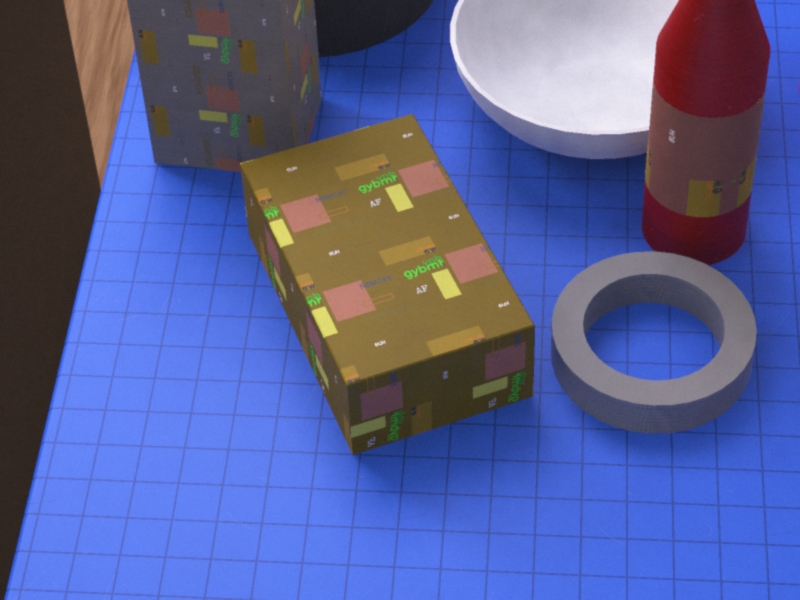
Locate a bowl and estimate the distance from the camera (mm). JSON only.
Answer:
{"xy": [563, 70], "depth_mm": 1283}

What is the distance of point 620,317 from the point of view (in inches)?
45.38

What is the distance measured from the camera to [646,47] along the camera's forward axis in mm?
1288

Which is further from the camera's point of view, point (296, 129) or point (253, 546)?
point (296, 129)

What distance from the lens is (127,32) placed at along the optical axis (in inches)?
106.11

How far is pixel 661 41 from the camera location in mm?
1088

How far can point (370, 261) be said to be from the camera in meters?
1.106

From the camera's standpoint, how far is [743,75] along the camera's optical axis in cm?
107.4

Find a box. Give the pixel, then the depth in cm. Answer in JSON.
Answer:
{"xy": [388, 283], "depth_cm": 109.5}

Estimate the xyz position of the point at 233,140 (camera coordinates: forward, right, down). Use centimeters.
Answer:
(121.8, -9.8, -9.4)

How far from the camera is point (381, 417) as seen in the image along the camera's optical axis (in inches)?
42.50

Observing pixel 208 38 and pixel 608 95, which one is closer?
pixel 208 38

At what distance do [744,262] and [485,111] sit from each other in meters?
0.174

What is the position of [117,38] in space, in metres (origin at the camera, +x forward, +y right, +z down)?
(2.688, -0.366, -0.339)

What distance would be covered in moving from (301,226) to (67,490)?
0.189m

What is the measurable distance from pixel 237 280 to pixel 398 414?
151mm

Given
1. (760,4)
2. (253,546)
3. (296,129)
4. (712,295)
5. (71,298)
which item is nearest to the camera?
(253,546)

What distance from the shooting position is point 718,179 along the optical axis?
1.125m
